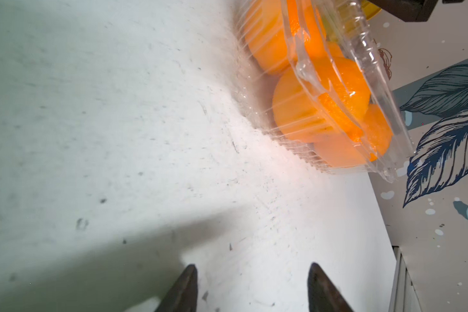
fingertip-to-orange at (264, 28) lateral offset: right 1.0 centimetres
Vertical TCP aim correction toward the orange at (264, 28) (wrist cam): up
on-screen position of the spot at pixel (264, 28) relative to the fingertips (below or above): above
